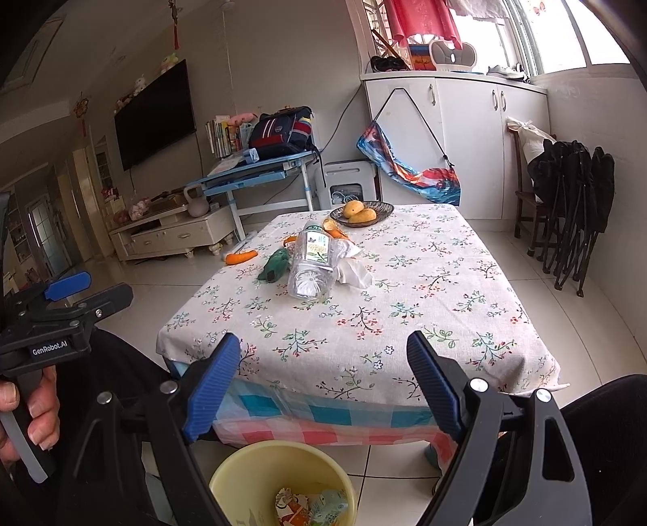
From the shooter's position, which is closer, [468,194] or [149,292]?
[468,194]

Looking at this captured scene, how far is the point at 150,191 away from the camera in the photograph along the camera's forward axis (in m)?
2.011

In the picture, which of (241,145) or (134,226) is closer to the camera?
(241,145)

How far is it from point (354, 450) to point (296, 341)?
16.68 inches

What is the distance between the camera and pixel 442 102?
101.2 centimetres

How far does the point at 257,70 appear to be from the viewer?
128.1cm

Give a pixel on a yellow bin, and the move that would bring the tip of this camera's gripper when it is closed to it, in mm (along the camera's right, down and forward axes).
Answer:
(247,471), offset (-129, 299, 174)

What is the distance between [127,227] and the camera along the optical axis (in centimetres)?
184.3

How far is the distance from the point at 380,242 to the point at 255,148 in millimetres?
1059

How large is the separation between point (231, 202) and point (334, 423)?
167.0 centimetres

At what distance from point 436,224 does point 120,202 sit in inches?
126.13

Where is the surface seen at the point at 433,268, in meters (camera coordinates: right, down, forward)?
(0.160, -0.004, 0.339)

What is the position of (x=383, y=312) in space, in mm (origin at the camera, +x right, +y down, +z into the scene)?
(70, 47, 280)

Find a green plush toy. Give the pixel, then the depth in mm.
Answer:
(276, 265), 379 mm

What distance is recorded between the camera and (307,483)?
373mm

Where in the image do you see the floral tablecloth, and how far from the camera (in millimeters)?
(424, 307), 272 millimeters

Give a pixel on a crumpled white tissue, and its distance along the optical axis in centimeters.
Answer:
(353, 272), 31.8 centimeters

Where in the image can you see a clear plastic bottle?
(309, 265)

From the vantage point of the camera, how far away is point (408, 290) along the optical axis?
12.12 inches

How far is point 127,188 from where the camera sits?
2.081 meters

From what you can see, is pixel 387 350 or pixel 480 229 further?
pixel 480 229

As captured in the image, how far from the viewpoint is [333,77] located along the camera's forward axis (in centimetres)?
125.3
